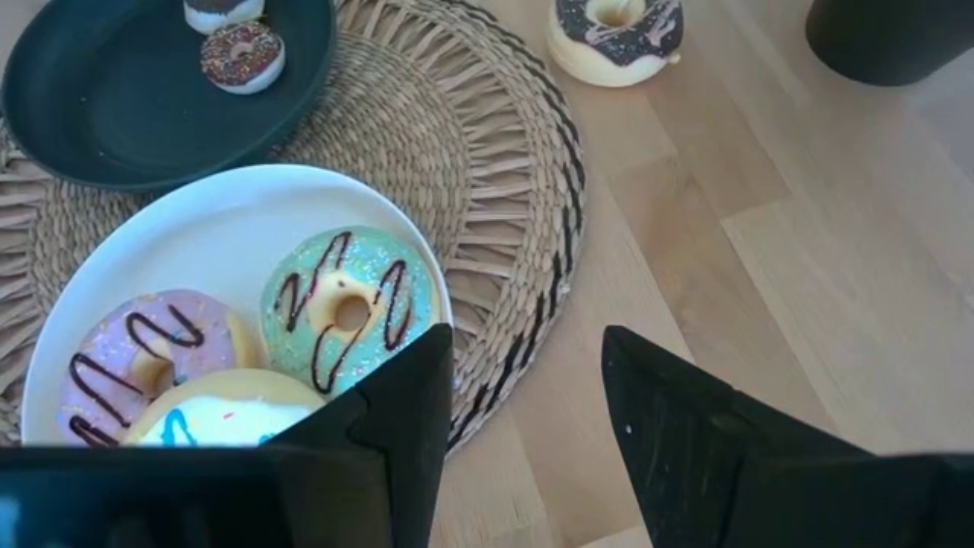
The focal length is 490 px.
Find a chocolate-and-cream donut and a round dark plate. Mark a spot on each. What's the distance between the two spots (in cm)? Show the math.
Chocolate-and-cream donut: at (614, 37), depth ≈ 28.1 cm
Round dark plate: at (124, 121), depth ≈ 29.9 cm
Gap in the image plane ≈ 29.8 cm
Depth gap = 29.9 − 28.1 = 1.8 cm
Straight-line distance = √(gap in the image plane² + depth gap²) = √(29.8² + 1.8²) = 29.9 cm
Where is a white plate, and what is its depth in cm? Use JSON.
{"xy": [207, 241], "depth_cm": 26.4}
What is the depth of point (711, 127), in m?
0.289
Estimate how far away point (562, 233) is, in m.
0.264
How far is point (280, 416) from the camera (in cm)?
18.0
